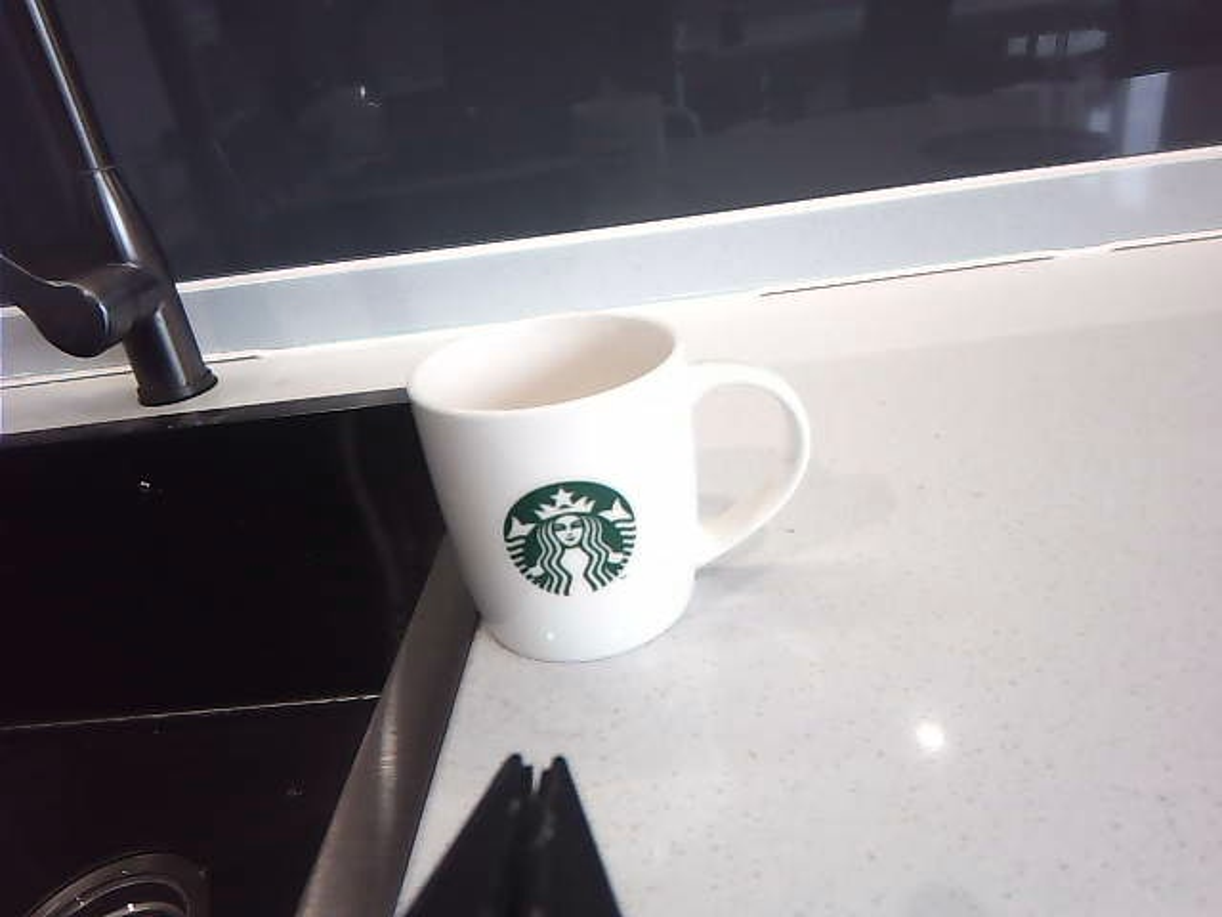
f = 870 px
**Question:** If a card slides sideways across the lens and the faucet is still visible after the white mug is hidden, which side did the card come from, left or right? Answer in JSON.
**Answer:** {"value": "right"}

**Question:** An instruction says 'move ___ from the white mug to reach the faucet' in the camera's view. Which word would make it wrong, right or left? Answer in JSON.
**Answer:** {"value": "right"}

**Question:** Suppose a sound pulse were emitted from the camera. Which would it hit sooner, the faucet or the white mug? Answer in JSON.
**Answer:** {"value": "the white mug"}

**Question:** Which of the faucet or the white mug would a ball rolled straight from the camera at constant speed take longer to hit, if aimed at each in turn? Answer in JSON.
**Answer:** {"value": "the faucet"}

